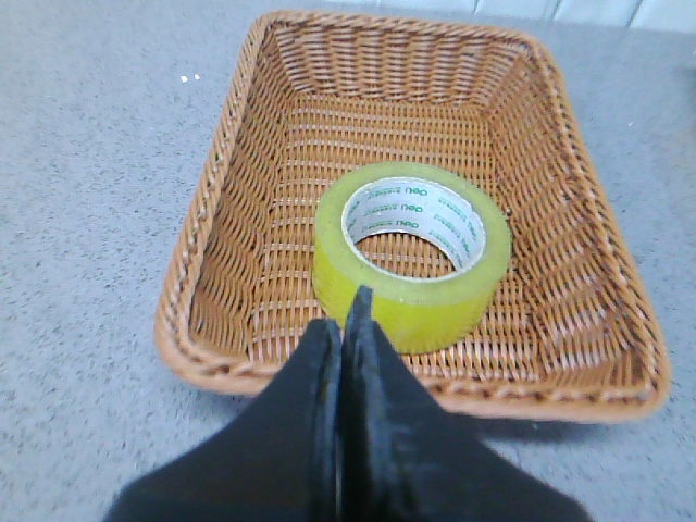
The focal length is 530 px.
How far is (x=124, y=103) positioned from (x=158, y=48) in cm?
9.2

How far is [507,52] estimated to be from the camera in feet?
1.472

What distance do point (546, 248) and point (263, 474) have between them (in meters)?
0.313

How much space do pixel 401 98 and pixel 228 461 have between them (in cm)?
44.0

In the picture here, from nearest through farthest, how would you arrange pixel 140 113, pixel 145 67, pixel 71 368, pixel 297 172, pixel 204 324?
pixel 204 324 → pixel 71 368 → pixel 297 172 → pixel 140 113 → pixel 145 67

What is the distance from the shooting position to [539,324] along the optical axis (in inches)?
12.67

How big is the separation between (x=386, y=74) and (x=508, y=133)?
4.59 inches

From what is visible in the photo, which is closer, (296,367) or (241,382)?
(296,367)

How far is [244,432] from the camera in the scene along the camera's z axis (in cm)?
7.2

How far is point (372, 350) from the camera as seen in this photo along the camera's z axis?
9.9 centimetres

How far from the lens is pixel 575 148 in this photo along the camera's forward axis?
0.362 meters

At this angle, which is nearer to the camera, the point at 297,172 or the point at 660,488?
the point at 660,488

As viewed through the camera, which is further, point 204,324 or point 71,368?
point 71,368

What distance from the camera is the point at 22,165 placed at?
1.297 ft

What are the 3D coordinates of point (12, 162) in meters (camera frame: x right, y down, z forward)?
(-0.248, -0.055, 0.396)

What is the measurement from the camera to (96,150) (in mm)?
413

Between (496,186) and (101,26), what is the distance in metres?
0.414

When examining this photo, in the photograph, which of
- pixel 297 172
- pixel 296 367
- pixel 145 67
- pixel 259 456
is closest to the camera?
pixel 259 456

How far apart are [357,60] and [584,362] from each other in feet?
0.997

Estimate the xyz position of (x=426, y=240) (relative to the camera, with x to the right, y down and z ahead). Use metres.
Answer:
(0.053, 0.003, 0.364)

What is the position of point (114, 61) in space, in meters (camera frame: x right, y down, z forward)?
(-0.216, -0.162, 0.495)

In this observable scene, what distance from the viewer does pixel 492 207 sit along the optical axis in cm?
31.5

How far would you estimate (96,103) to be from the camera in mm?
450
